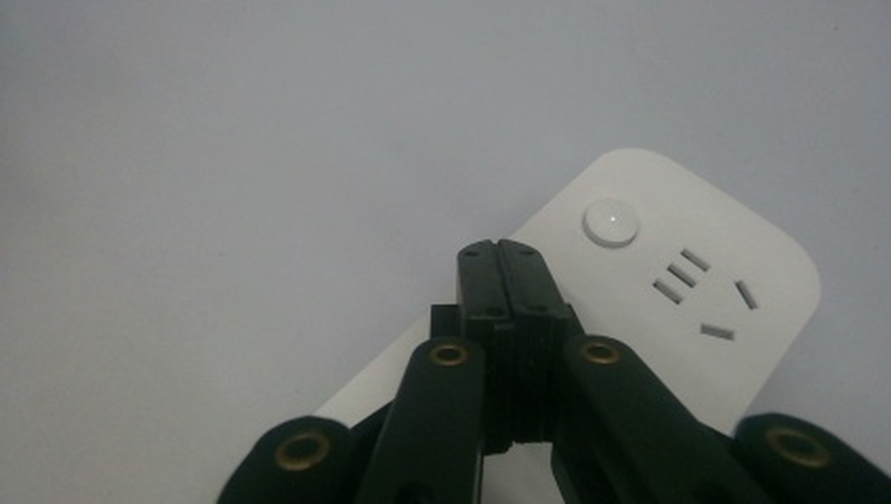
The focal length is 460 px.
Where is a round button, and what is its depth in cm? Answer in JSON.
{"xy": [610, 221], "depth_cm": 12.2}
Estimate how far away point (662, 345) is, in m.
0.107
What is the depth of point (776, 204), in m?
0.162
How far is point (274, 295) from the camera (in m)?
0.146
